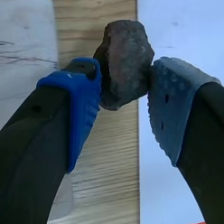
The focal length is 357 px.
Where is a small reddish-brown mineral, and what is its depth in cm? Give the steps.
Location: (125, 61)
Edge pixels: (101, 67), (152, 60)
Size in the image = √((152 − 101)² + (67 − 60)²) = 51 px
Physical size ≈ 2.1 cm
Depth = focal length × physical size / size in the image = 357 × 2.1 / 51 = 14.7 cm
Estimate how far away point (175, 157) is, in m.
0.131
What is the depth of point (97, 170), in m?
0.162
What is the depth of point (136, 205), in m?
0.178
